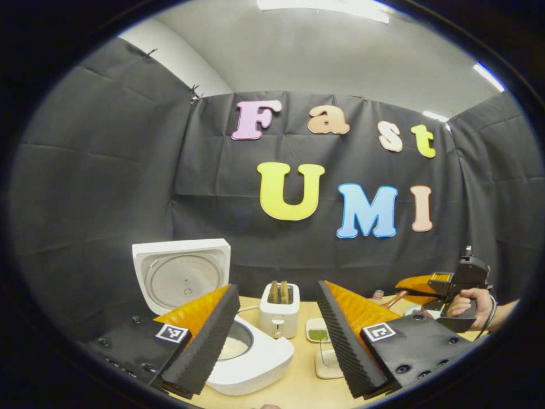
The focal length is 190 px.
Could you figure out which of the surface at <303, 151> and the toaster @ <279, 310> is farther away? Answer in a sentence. From the camera's viewpoint, the farther of the surface at <303, 151> and the toaster @ <279, 310> is the surface at <303, 151>.
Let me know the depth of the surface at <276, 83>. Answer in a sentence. The distance from the camera to the surface at <276, 83> comes out to 229.4 centimetres.
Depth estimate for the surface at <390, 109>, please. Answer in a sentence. From where the picture was taken, the surface at <390, 109> is about 95.2 centimetres away.
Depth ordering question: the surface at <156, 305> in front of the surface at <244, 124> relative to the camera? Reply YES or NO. YES
